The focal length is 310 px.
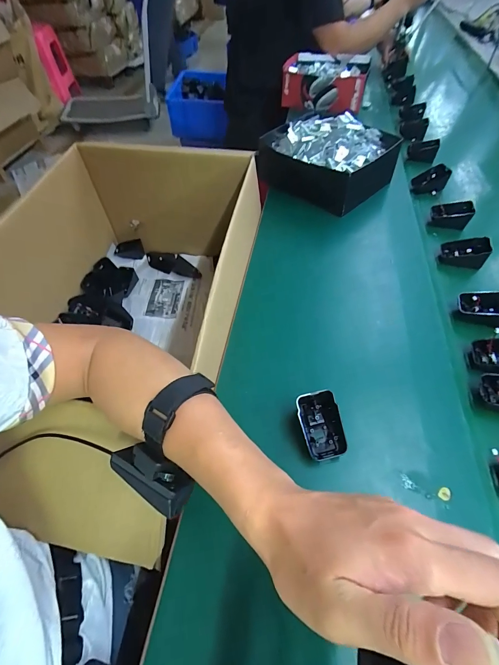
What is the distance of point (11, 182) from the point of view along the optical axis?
2.079 metres

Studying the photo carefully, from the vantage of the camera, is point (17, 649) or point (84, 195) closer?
point (17, 649)

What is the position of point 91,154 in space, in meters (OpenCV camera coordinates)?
(-0.330, -0.371, 0.645)

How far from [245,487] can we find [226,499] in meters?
0.015

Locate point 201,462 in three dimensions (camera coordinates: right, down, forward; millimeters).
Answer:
(-34, 92, 219)

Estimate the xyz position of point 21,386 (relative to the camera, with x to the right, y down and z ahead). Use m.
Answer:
(-0.170, 0.040, 0.231)

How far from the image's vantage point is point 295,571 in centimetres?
16.3

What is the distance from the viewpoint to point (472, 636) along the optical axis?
114 millimetres

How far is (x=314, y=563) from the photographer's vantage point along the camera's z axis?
0.510ft

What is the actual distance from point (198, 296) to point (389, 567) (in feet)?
2.055

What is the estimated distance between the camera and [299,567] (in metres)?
0.162

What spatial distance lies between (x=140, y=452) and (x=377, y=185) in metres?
0.664

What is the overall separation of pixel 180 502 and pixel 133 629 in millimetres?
218

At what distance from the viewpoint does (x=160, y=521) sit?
32.7cm

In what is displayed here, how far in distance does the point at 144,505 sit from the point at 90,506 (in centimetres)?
5.9

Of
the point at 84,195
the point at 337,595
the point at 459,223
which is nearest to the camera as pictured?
the point at 337,595

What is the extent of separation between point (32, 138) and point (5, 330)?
2.673 m

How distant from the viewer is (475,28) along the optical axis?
152.0 centimetres

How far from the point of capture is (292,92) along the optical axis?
36.78 inches

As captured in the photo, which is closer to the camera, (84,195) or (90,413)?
(90,413)

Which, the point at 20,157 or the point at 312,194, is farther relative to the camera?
the point at 20,157

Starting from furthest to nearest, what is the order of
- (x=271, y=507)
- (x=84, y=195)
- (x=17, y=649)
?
1. (x=84, y=195)
2. (x=17, y=649)
3. (x=271, y=507)

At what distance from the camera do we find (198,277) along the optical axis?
2.451 ft
